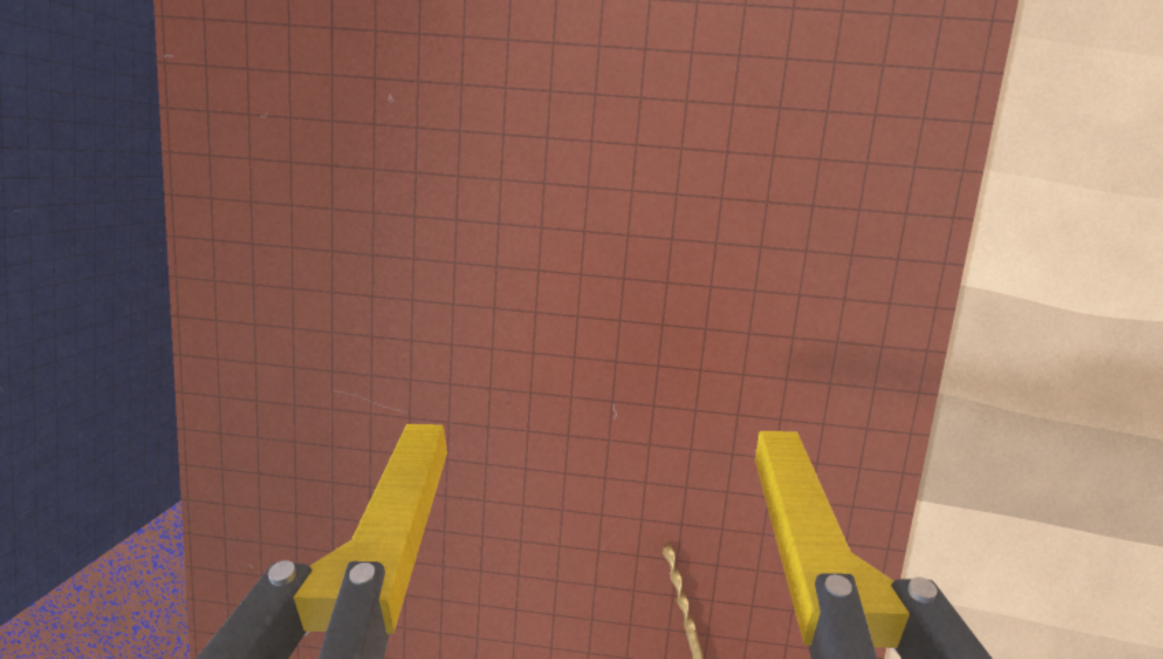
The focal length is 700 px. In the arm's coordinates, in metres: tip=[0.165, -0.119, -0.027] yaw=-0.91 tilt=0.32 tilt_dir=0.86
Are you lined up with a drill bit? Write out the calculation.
Drill bit: at (683, 603)
Going straight down, the gripper lands at: (613, 375)
Error right in the image ≈ 0.026 m
Error up in the image ≈ -0.079 m
Image right, in the arm's axes = (cos(yaw), sin(yaw)) = (cos(-0.91), sin(-0.91)) = (0.614, -0.790)
Image up, in the arm's axes = (-sin(yaw), cos(yaw)) = (0.790, 0.614)
Move = error right * image right + error up * image up = 0.026 * (0.614, -0.790) + (-0.079) * (0.790, 0.614) = (-0.046, -0.069) m
New position = tip + move = (0.165, -0.119) + (-0.046, -0.069) = (0.119, -0.188) m
Distance to move = sqrt((-0.046)^2 + (-0.069)^2) = 0.083 m
Lined up (within 0.02 m)? 0.083 >= 0.02, so no
